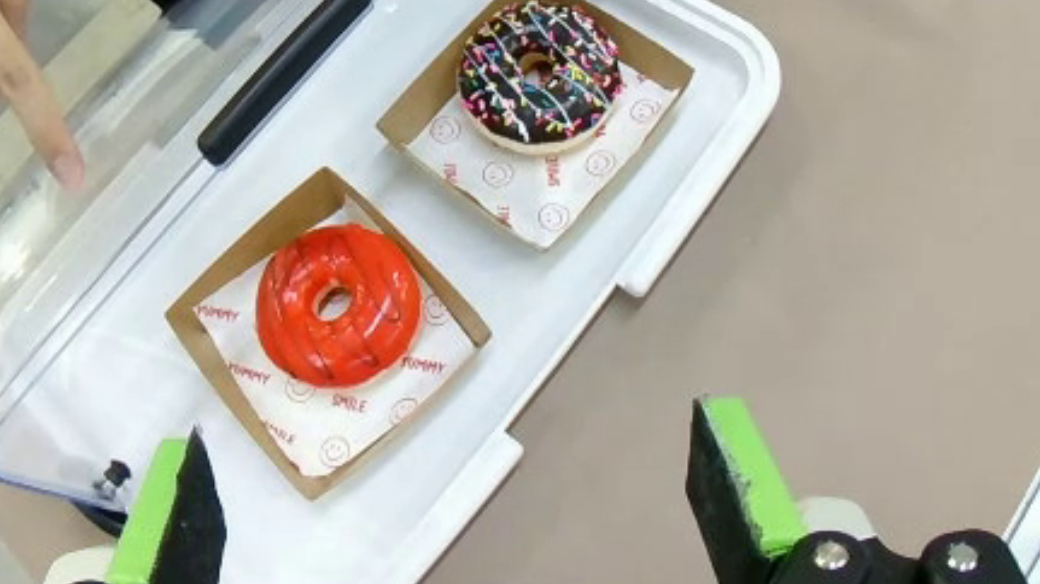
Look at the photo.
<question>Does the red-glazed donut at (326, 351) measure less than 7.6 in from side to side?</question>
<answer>yes</answer>
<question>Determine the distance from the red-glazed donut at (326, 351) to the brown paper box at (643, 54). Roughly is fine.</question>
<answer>approximately 10 in</answer>
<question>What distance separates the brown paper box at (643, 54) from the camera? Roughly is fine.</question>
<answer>approximately 20 in</answer>
